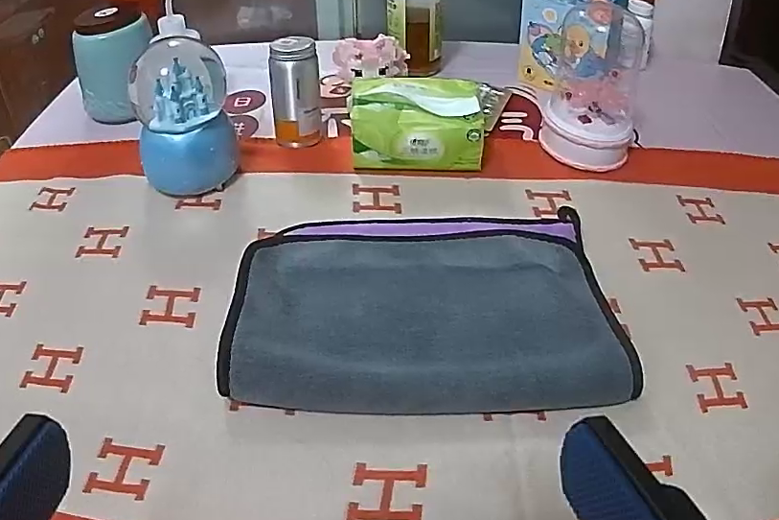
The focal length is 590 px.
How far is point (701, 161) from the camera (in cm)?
59.2
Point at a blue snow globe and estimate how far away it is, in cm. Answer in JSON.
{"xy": [186, 128], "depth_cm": 54.9}
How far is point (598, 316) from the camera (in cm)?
41.3
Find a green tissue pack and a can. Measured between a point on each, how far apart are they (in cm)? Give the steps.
Green tissue pack: pixel (419, 123), depth ≈ 56.1 cm
Can: pixel (294, 91), depth ≈ 60.6 cm
Gap in the image plane ≈ 13.0 cm
Depth gap = 60.6 - 56.1 = 4.5 cm
Straight-line distance = √(gap in the image plane² + depth gap²) = √(13.0² + 4.5²) = 13.8 cm
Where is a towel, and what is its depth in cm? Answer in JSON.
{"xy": [428, 319], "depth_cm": 43.4}
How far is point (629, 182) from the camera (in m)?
0.565
